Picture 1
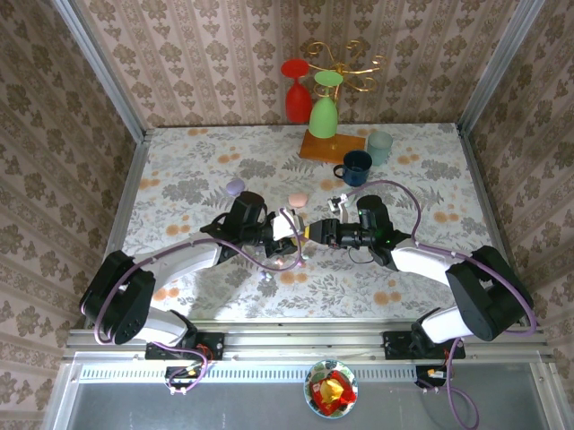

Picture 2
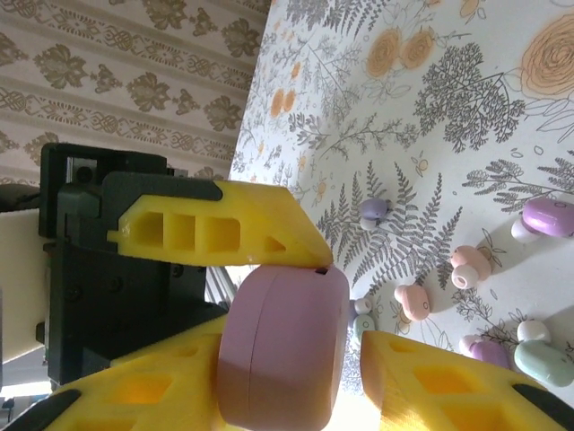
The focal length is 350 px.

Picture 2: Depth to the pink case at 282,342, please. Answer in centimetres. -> 7.8 cm
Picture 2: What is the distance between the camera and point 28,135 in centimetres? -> 57.3 cm
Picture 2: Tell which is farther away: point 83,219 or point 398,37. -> Point 398,37
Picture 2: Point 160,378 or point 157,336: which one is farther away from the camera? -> Point 157,336
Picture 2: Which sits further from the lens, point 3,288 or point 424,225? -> Point 424,225
